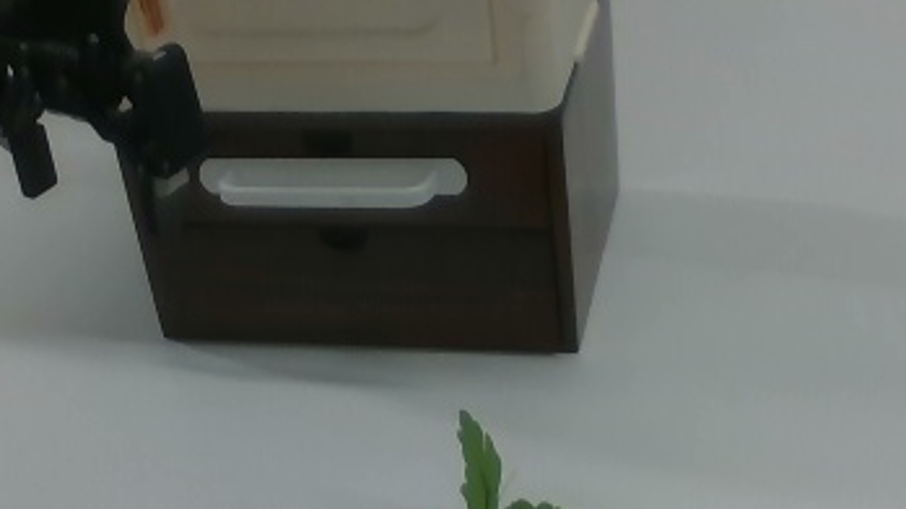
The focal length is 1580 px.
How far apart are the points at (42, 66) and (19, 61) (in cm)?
1.7
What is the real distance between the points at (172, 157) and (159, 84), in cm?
3.7
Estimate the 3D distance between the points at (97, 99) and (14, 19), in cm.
5.8
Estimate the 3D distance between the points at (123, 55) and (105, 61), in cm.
0.9
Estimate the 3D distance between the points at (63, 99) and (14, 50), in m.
0.036
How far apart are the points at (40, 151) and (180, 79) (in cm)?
13.0
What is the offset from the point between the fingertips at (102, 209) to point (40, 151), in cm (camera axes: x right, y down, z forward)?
-3.6, -3.2, 1.2
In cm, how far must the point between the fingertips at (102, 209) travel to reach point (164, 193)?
6.3
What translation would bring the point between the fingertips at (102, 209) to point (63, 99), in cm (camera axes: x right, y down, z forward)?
-1.1, -5.3, -4.9
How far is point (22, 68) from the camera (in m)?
0.790
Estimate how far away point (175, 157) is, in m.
0.771
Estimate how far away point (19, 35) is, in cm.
75.1
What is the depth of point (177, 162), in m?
0.773
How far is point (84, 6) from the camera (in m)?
0.749
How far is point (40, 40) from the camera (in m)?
0.751
